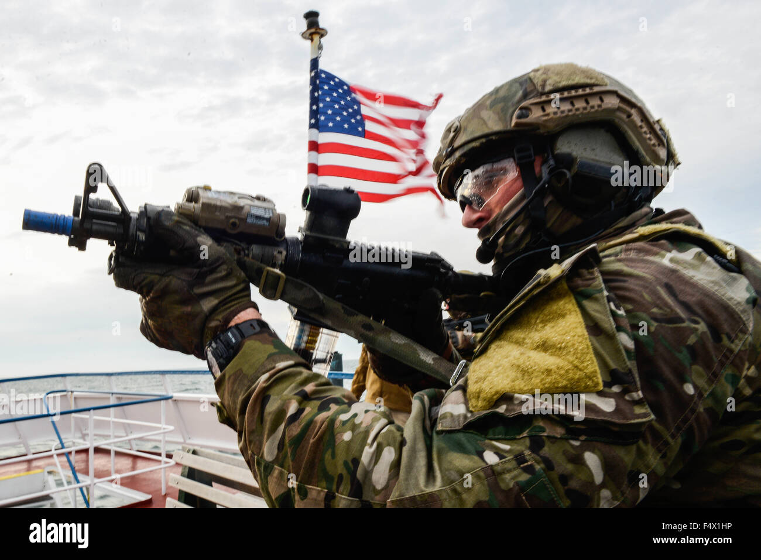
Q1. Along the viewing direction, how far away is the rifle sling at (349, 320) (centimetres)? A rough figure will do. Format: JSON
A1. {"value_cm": 79}

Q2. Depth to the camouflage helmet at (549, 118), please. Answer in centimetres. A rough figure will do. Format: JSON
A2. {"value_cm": 68}

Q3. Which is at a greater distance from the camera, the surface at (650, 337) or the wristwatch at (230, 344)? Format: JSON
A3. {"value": "wristwatch at (230, 344)"}

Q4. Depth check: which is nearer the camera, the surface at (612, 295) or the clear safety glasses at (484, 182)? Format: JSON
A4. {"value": "surface at (612, 295)"}

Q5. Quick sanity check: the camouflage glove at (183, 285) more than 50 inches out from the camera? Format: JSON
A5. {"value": false}

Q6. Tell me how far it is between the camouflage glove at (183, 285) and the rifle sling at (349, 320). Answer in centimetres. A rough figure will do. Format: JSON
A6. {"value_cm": 22}

